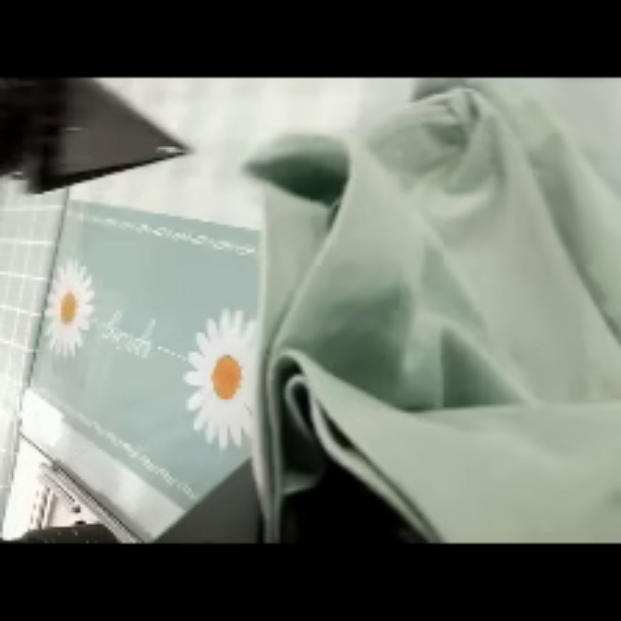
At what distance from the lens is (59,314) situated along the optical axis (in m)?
0.813

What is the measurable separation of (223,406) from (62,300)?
0.349 meters

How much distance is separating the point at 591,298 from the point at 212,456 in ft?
1.115

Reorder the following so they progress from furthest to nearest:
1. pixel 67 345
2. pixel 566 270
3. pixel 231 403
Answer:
pixel 67 345, pixel 231 403, pixel 566 270

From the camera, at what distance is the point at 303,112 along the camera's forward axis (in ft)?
1.738

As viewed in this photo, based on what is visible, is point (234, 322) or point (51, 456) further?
point (51, 456)

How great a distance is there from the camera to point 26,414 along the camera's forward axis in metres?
0.857

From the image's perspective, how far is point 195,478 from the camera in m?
0.583

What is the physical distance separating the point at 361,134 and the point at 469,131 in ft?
0.307

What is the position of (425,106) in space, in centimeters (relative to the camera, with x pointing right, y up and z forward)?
(10.7, 16.3, 43.5)

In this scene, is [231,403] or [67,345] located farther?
[67,345]

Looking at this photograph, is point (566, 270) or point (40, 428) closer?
point (566, 270)

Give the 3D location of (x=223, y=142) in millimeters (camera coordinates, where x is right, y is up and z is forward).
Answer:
(-44, 192, 604)

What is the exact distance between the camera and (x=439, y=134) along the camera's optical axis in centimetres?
42.8

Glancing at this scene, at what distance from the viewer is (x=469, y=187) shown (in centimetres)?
40.9

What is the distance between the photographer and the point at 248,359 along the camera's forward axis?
1.803ft

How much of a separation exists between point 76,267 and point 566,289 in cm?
60.0

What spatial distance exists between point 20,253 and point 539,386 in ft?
2.531

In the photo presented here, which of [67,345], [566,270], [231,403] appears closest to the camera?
[566,270]

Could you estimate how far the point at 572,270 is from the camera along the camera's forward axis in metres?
0.361

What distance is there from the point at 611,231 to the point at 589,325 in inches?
2.08

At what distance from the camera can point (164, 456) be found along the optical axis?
2.042 ft

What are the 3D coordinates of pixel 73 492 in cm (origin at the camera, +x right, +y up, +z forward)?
(-22.4, -16.8, 72.8)
